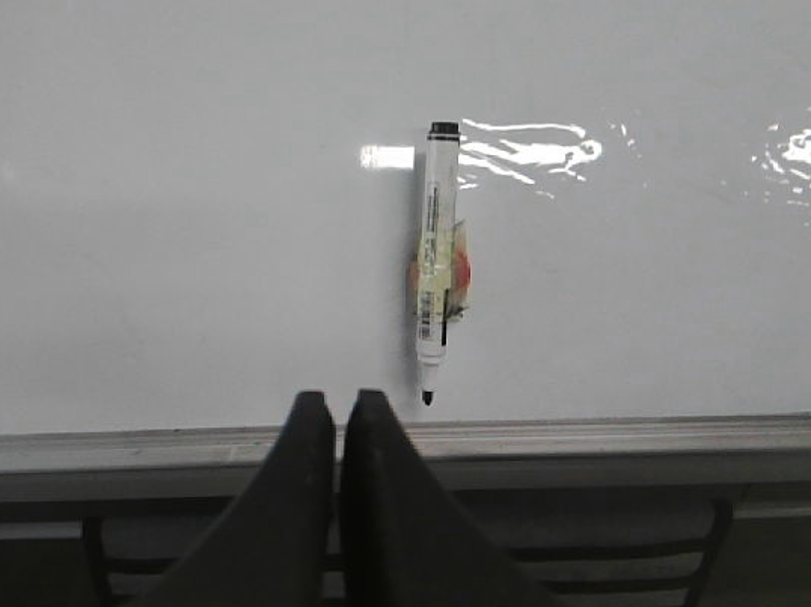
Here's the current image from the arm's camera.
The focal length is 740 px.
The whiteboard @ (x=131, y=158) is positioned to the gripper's left.
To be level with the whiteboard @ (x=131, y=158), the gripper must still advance 256 mm.
